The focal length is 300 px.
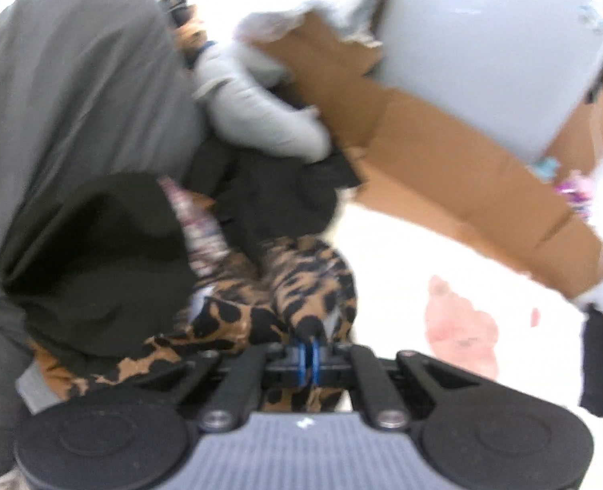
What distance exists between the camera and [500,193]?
55.5 cm

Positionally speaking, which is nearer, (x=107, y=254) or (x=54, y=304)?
(x=54, y=304)

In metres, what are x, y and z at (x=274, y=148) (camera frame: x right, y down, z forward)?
(-0.043, -0.155, 0.454)

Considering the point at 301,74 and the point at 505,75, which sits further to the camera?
the point at 301,74

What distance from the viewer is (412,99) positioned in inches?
20.94

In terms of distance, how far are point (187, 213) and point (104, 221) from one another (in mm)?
121

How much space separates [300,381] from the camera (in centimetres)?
9.5

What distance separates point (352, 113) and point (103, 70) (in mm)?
517

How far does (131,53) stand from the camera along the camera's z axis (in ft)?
0.908

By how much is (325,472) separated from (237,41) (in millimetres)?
654

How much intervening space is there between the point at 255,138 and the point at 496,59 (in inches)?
19.36

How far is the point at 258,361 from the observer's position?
89 mm

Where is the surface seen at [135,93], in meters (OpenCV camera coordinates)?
(-0.223, -0.209, 0.314)

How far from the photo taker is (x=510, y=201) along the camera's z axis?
1.805ft

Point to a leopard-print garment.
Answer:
[308, 284]

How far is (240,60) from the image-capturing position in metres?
0.477

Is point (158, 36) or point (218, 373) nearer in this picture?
point (218, 373)

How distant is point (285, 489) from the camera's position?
0.037 metres
